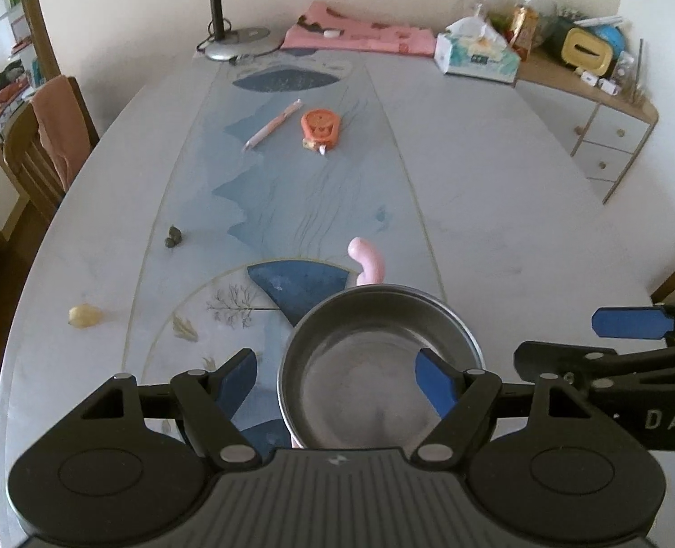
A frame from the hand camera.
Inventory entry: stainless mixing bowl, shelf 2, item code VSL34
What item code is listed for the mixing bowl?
The item code listed is VSL34.
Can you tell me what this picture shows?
A black gripper with blue pads is positioned at a metal bowl on a pale table with a blue painted design, with a few small objects, a pink cloth and a tissue box further back.
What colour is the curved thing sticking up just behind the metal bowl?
It is pink.
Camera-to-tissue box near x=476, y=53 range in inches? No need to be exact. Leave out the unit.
20
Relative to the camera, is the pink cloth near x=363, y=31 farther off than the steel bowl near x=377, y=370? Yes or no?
yes
